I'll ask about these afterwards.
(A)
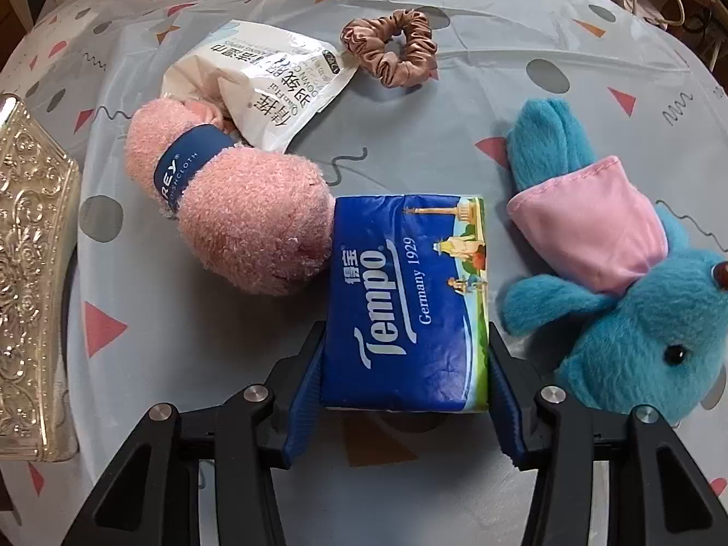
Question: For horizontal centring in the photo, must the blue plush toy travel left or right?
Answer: left

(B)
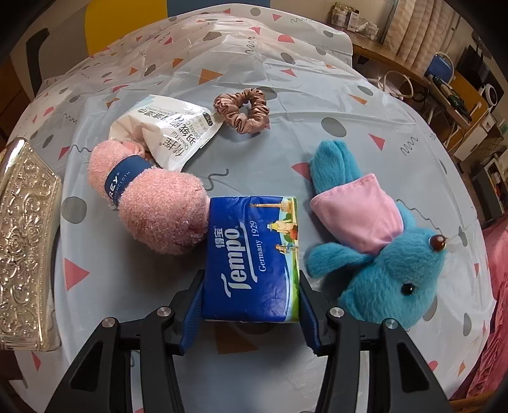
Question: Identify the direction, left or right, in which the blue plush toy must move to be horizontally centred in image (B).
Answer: left

